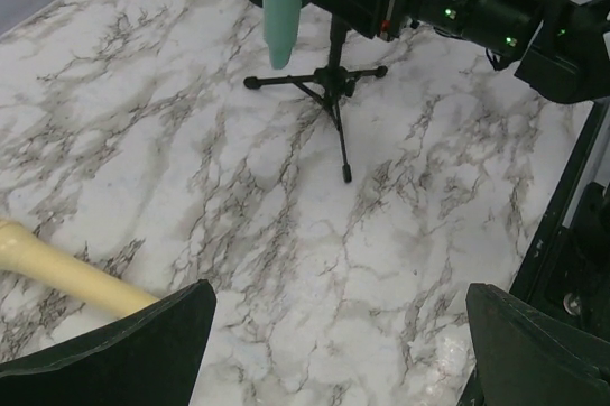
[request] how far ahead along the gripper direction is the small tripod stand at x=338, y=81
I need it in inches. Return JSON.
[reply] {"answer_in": 16.4}
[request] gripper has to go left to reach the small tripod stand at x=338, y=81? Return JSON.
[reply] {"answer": true}
